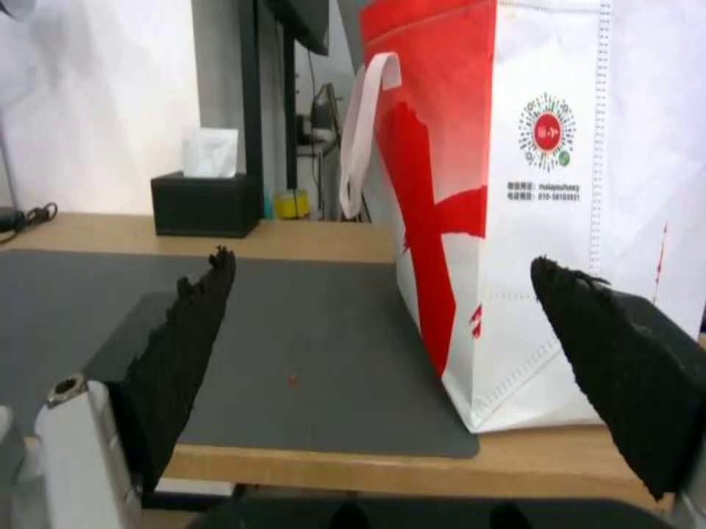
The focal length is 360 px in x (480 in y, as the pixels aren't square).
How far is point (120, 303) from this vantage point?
0.520 meters

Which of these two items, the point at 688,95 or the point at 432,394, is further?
the point at 432,394

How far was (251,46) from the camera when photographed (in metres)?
0.969

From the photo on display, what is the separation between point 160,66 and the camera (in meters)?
0.872

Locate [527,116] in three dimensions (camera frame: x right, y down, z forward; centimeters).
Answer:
(13.7, -8.9, 27.8)

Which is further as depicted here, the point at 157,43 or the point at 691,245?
the point at 157,43

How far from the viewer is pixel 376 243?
779 millimetres

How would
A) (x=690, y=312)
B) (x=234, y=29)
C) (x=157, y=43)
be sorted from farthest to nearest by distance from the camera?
(x=234, y=29) → (x=157, y=43) → (x=690, y=312)

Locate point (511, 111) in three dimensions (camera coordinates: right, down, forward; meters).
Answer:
(0.124, -0.091, 0.277)

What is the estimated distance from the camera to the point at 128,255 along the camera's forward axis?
67.9 centimetres

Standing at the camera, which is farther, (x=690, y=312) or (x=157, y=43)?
(x=157, y=43)

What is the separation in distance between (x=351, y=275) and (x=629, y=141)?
1.375 feet

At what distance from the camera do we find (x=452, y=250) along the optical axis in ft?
1.014

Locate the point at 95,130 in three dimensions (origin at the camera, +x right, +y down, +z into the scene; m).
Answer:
(-0.664, -0.265, 0.913)

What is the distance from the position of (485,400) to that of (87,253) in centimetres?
73.4

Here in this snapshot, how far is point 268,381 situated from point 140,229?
0.614 meters

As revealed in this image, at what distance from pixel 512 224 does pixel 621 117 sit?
107 millimetres

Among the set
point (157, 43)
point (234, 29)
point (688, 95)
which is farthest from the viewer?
point (234, 29)

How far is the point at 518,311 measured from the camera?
0.985 ft

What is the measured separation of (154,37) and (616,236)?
986 mm

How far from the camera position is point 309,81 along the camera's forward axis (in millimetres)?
2716

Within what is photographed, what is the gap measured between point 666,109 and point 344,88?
273.0cm

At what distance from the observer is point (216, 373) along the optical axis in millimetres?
393
